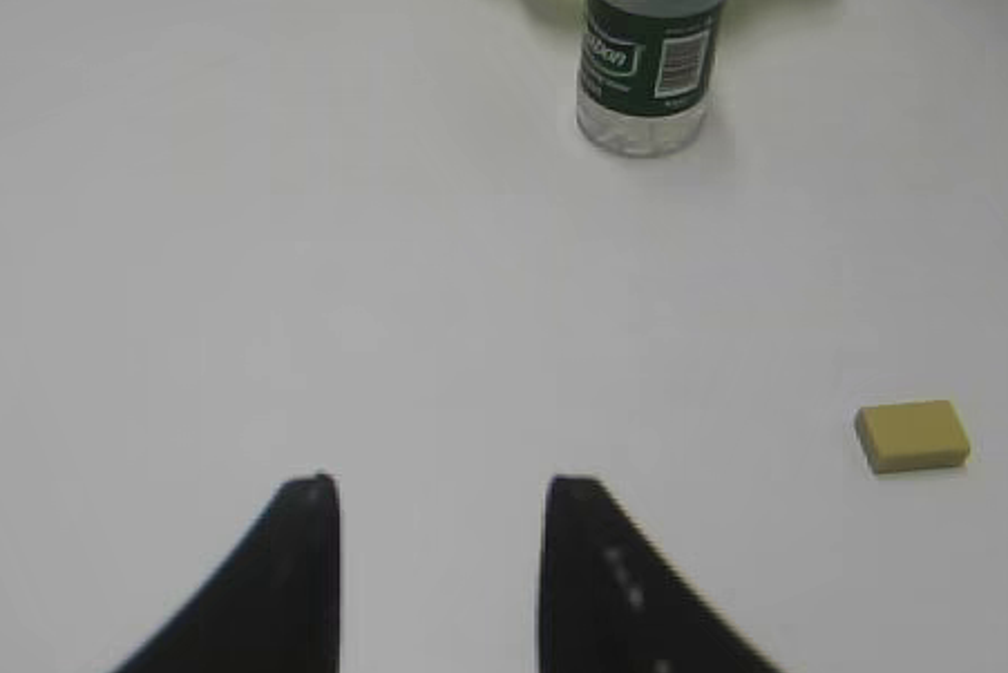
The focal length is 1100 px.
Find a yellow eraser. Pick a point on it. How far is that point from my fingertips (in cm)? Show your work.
Where the fingertips would meet: pixel (438, 589), depth ≈ 12.0 cm
Yellow eraser: pixel (908, 434), depth ≈ 38.5 cm
Forward = object depth - fingertip depth = 38.5 - 12.0 = 26.5 cm
Right of the fingertips ≈ 16.9 cm
Down from the fingertips ≈ 2.4 cm
Straight-line distance = sqrt(forward^2 + right^2 + down^2) = sqrt(26.5^2 + 16.9^2 + 2.4^2) = 31.5 cm
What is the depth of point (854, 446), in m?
0.395
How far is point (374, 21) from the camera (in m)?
0.568
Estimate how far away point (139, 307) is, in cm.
44.7
